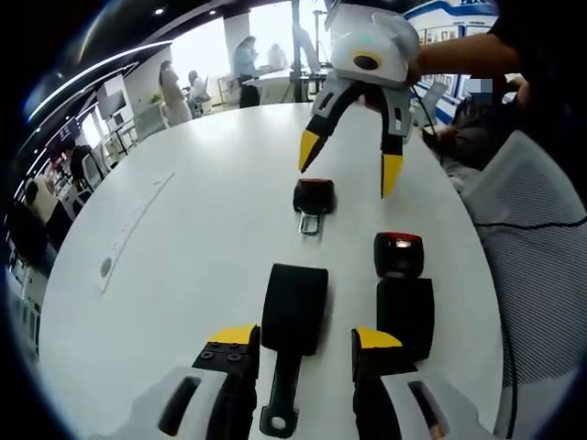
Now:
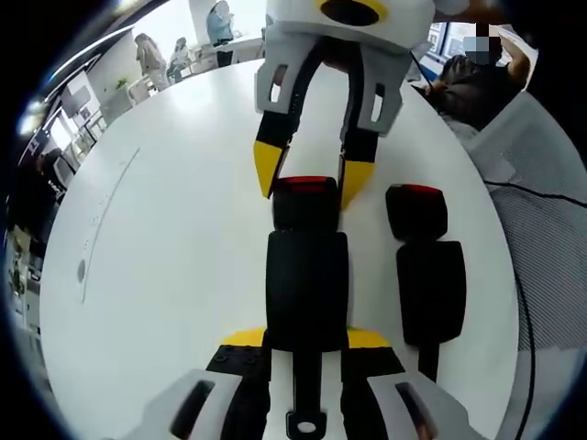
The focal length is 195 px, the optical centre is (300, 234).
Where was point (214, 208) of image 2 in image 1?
[236, 236]
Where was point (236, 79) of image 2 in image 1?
[264, 120]
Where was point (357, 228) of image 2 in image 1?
[347, 265]
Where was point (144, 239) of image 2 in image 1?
[172, 250]
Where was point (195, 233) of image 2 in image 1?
[218, 253]
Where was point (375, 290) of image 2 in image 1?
[356, 315]
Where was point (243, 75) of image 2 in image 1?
[271, 118]
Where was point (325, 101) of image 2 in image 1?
[338, 152]
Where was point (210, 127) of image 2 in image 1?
[238, 166]
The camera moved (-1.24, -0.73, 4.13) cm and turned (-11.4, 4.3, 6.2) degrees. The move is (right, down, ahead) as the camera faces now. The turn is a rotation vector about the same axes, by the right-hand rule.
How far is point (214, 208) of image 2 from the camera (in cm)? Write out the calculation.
Same point in image 1: (236, 236)
Lens distortion: too large to triangulate
Depth by eye ≈ 16.7 cm
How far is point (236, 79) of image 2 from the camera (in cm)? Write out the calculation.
Same point in image 1: (264, 120)
Lens distortion: too large to triangulate
Depth by eye ≈ 31.3 cm
